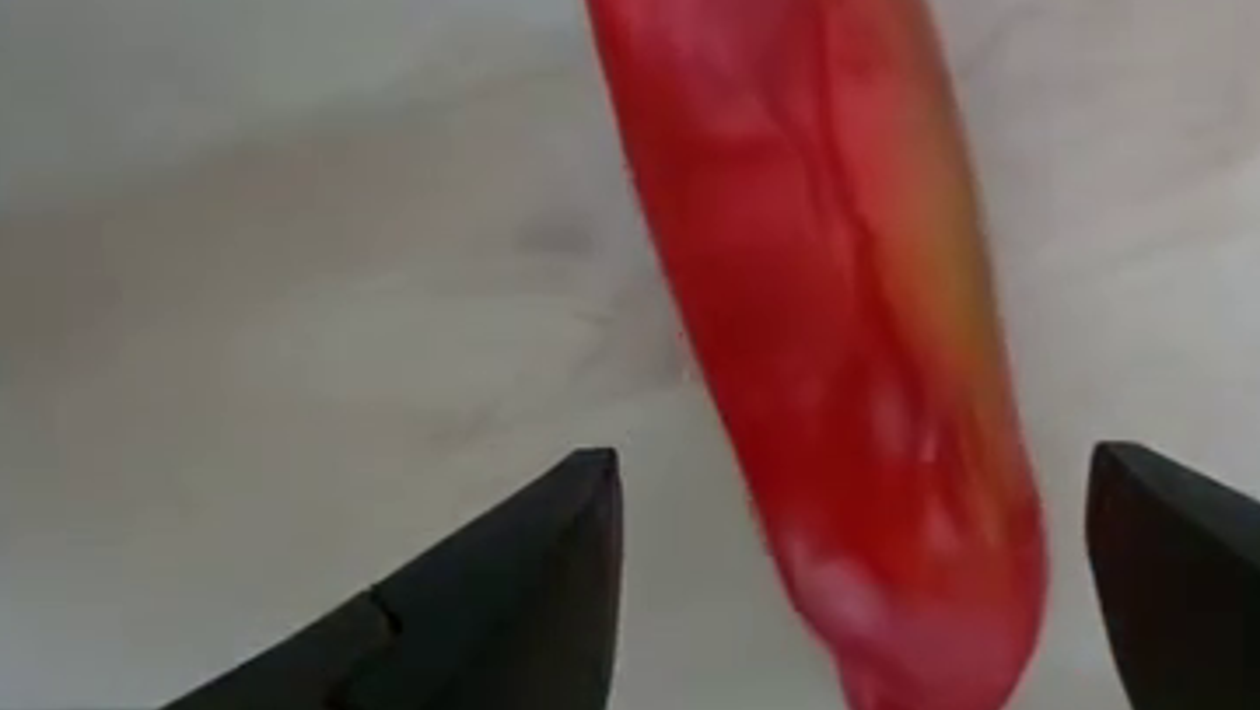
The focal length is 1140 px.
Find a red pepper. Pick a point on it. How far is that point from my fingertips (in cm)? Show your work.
Where the fingertips would meet: pixel (854, 500), depth ≈ 11.0 cm
Red pepper: pixel (792, 187), depth ≈ 10.2 cm
Ahead = object depth - fingertip depth = 10.2 - 11.0 = -0.8 cm
Right of the fingertips ≈ -0.6 cm
Down from the fingertips ≈ -2.9 cm
Straight-line distance = √(ahead² + right² + down²) = √((-0.8)² + (-0.6)² + (-2.9)²) = 3.1 cm
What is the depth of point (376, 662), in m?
0.065
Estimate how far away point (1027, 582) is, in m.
0.114
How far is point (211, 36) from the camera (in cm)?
13.5
